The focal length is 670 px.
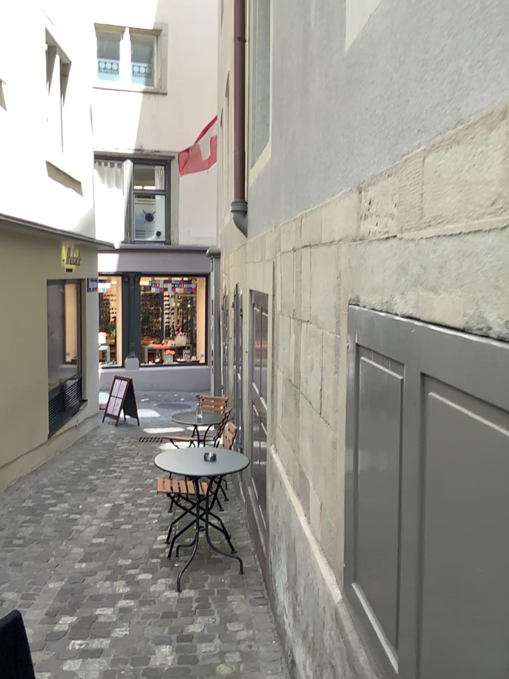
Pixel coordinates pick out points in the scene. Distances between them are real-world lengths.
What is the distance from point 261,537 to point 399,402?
10.3 ft

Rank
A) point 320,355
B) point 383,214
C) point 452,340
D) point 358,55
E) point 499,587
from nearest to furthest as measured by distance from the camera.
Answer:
point 499,587
point 452,340
point 383,214
point 358,55
point 320,355

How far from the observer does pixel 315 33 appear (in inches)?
95.1

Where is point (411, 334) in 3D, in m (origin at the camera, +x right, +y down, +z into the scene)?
(0.32, -0.01, 1.34)

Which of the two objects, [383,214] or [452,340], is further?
[383,214]

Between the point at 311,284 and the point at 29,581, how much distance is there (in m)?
2.85

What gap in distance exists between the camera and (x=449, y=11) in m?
1.17

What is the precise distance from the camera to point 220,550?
4.55m

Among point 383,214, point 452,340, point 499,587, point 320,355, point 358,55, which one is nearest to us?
point 499,587

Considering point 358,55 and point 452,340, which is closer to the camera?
point 452,340

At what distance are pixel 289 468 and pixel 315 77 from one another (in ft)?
5.37

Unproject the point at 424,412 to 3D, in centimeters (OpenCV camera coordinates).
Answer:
(32, 14, 128)

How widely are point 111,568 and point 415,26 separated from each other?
384 centimetres

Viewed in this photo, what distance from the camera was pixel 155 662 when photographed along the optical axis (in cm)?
309

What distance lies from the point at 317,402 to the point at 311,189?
79 cm

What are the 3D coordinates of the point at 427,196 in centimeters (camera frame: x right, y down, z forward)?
(33, -27, 126)

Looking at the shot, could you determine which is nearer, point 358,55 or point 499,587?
point 499,587

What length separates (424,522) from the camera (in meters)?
1.29

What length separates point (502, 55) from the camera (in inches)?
38.1

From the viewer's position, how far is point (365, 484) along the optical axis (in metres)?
1.74

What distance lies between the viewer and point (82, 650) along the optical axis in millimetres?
3230

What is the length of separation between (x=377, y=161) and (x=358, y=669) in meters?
1.27

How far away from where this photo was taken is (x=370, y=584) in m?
1.67
